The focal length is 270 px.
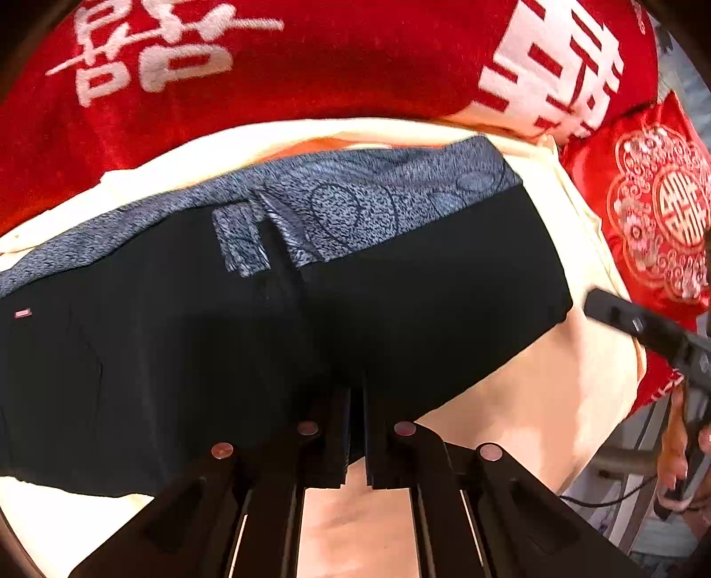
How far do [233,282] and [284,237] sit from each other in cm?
4.0

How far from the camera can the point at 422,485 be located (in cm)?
5.1

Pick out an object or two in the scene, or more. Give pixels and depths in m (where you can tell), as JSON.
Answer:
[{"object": "red embroidered cushion", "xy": [657, 213]}, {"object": "blue-grey patterned waistband", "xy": [355, 195], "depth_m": 0.166}, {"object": "red blanket", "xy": [310, 66], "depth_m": 0.149}, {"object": "cream sheet", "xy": [533, 400]}]

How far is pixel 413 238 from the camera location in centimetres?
16.3

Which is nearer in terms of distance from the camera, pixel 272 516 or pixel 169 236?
pixel 272 516

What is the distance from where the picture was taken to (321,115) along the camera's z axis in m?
0.206

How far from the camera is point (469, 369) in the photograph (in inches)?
5.95

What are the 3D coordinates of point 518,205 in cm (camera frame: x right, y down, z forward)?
(12.6, -7.2, 17.8)

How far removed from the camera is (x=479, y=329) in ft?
0.514

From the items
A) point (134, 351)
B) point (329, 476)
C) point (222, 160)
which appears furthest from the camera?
point (222, 160)

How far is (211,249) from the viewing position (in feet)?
0.492

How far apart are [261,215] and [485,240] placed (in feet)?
0.485

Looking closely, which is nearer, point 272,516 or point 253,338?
point 272,516

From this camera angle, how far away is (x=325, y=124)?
0.671 feet

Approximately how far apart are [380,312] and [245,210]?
0.345ft

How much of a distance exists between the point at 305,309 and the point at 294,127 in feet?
0.530

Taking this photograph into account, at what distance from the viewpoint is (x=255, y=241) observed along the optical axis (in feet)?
0.503

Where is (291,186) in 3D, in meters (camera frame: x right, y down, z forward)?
(-0.043, -0.072, 0.163)
